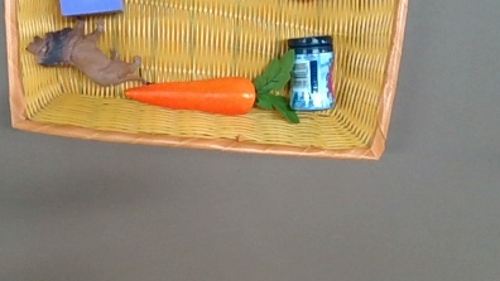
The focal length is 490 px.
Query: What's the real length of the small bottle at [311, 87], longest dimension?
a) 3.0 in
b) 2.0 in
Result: a) 3.0 in
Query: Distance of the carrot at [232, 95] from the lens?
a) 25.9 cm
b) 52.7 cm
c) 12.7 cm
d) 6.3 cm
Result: b) 52.7 cm
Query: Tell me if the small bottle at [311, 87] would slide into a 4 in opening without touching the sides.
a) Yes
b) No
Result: a) Yes
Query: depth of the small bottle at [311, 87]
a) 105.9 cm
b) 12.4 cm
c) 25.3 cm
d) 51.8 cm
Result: d) 51.8 cm
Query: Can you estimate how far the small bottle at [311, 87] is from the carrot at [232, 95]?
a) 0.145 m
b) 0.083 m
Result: b) 0.083 m
